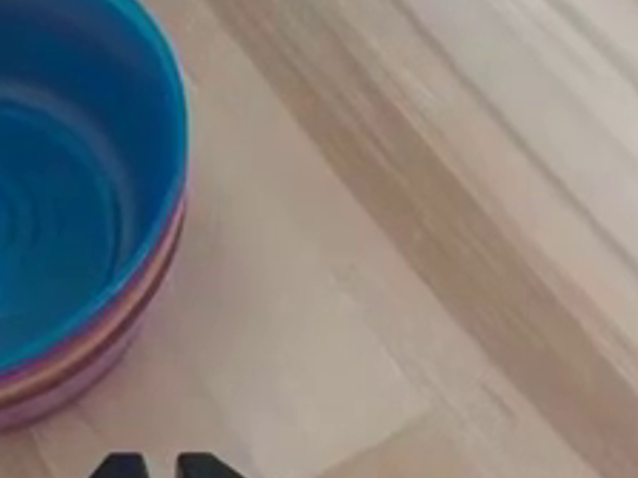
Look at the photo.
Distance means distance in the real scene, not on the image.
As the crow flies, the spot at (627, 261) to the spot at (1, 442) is 17.4 cm.
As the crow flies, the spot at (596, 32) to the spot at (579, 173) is 5.1 cm.
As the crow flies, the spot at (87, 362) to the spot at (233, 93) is 10.9 cm.
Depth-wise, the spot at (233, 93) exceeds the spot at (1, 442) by 6.2 cm.
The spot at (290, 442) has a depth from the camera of 23.7 cm.
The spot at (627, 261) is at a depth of 27.5 cm.
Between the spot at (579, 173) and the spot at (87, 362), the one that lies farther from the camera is the spot at (579, 173).
